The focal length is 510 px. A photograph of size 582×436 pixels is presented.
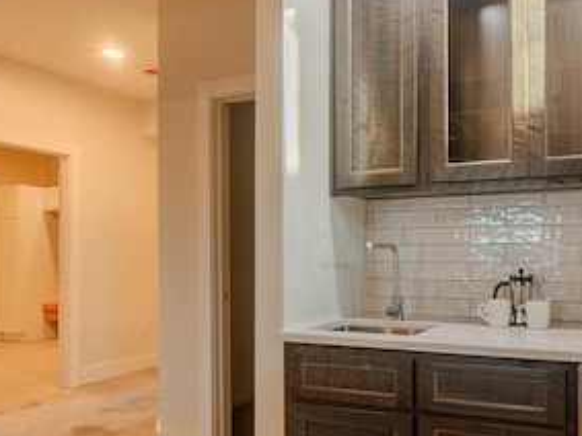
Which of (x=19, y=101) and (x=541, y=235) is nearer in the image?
(x=541, y=235)

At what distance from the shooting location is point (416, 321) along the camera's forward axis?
7.24 ft

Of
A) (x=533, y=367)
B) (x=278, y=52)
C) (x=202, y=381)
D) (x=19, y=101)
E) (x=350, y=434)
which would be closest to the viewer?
(x=533, y=367)

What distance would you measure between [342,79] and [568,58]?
96 cm

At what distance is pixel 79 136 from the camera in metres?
5.77

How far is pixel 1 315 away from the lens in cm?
857

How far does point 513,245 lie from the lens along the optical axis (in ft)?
7.01

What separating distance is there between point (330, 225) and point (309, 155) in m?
0.33

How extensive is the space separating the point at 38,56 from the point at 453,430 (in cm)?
497

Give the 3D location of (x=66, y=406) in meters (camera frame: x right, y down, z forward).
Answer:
(-1.72, 1.57, 4.79)

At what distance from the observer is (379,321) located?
2199 mm

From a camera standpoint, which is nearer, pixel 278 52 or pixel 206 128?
pixel 278 52

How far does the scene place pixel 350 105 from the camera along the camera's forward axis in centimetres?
228

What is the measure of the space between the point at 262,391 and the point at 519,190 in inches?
52.8

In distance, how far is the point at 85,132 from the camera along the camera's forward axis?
19.1 feet

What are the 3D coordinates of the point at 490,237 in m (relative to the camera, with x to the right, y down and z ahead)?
(0.92, 0.09, 2.20)

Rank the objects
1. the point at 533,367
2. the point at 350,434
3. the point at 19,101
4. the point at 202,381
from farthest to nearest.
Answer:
the point at 19,101, the point at 202,381, the point at 350,434, the point at 533,367

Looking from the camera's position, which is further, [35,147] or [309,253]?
[35,147]

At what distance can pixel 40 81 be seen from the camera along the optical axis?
5.58m

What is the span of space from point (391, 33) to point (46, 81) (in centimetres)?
429

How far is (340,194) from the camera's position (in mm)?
2333

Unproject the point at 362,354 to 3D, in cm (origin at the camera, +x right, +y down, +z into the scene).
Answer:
(27, 49, 180)

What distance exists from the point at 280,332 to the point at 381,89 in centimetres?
111
